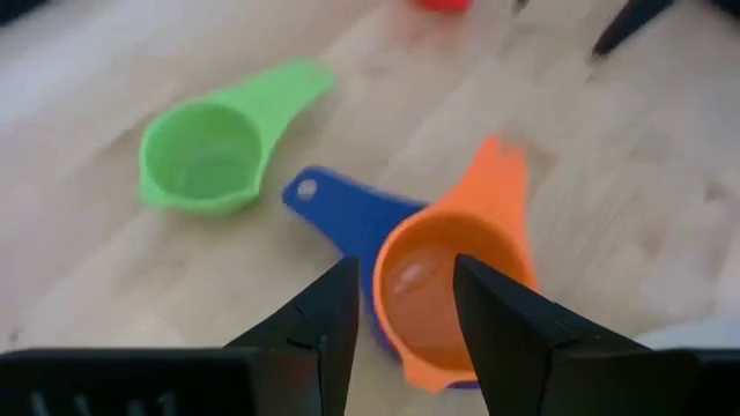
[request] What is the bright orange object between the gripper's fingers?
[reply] It looks like a plastic measuring cup with a handle.
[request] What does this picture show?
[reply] Black gripper fingers are over an orange measuring cup that rests on a blue one, with a green measuring cup nearby on a light wood-look surface.
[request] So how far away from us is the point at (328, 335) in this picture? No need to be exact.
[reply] The depth is 7cm.
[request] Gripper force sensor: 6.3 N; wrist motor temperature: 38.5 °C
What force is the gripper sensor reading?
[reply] The gripper force sensor reads 6.3 N.
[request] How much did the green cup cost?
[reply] I can't tell the price of the green cup from the photo.
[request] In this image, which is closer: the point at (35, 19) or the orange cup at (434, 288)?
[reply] The orange cup at (434, 288) sits closer.
